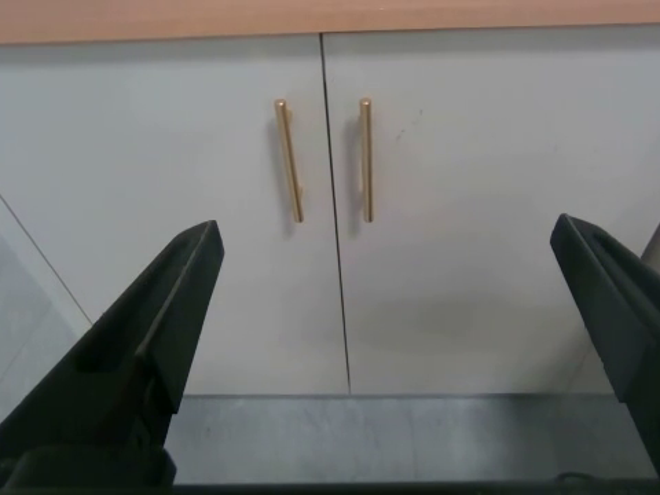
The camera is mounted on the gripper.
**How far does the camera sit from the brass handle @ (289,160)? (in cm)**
44.1

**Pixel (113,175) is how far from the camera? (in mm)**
496

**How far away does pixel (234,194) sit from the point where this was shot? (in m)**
0.510

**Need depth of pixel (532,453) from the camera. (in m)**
0.802

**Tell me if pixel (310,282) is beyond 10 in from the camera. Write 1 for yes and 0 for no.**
1

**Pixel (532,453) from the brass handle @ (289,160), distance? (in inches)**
28.4

